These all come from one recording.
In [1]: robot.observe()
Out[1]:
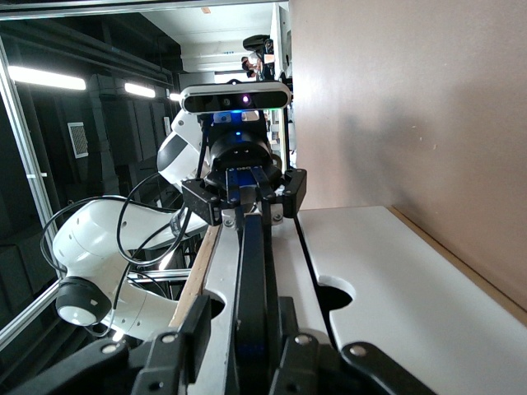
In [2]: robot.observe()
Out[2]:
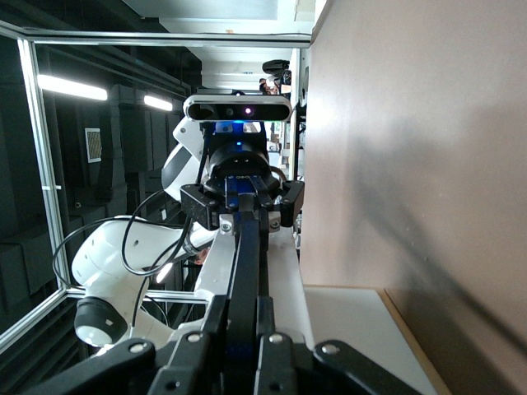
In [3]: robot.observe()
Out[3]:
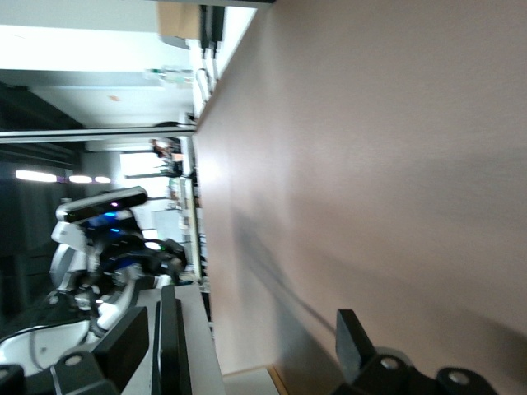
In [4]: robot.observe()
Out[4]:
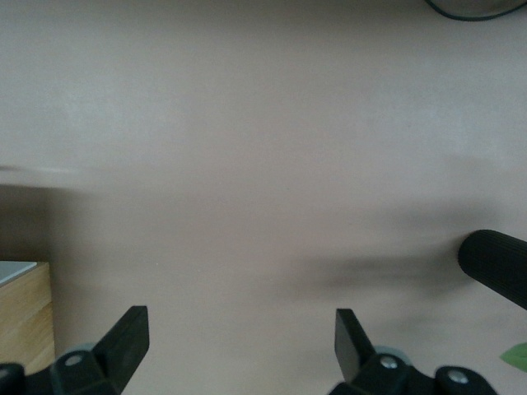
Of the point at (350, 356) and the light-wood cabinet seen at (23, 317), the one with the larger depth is the light-wood cabinet seen at (23, 317).
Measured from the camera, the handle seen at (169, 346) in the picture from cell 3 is 22.1 cm away.
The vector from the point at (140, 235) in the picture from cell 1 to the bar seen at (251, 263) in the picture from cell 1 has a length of 41.7 cm.
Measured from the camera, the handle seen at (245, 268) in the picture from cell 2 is 17.6 cm away.
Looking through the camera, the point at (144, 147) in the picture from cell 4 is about 54.3 cm away.
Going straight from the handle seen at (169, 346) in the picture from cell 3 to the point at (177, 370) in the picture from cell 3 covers 2.0 cm.
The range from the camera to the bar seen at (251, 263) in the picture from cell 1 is 17.9 cm.
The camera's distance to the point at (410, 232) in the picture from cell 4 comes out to 58.0 cm.
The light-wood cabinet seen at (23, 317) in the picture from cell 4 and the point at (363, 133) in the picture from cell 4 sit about 63.8 cm from each other.
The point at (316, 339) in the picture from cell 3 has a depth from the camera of 32.9 cm.
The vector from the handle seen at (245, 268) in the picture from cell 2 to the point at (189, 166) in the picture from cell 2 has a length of 29.8 cm.
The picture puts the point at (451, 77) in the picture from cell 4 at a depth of 53.9 cm.
